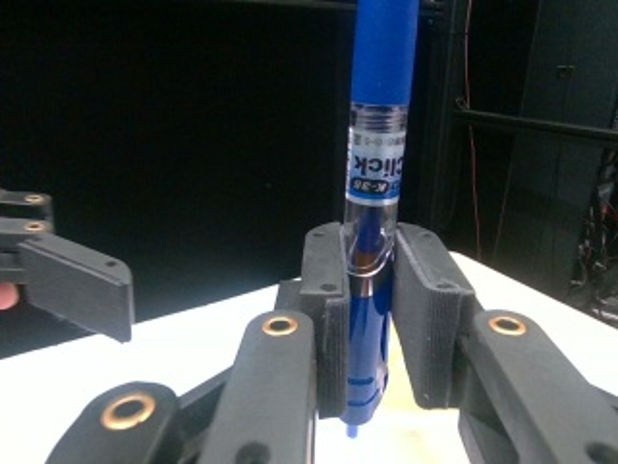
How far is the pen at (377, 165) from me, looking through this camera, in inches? 2.9
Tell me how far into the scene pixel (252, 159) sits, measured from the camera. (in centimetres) 110.9
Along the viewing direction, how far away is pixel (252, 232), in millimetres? 1161
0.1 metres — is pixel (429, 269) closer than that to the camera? yes
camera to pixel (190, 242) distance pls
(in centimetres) 107.4
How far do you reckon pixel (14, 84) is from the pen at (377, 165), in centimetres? 96.9
